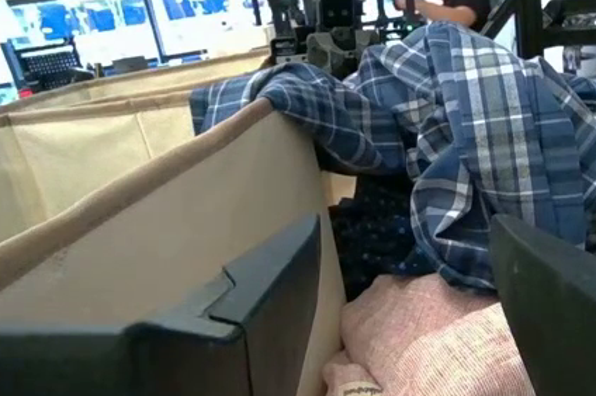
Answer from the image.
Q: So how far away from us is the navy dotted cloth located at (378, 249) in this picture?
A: Around 336 millimetres
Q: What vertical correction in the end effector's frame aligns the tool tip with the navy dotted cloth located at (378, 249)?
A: Down: 124 millimetres
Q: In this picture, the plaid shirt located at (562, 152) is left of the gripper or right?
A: Right
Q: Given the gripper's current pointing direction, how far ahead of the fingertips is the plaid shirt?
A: Around 166 millimetres
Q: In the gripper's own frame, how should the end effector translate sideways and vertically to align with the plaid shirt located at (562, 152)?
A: Right: 110 millimetres, then down: 38 millimetres
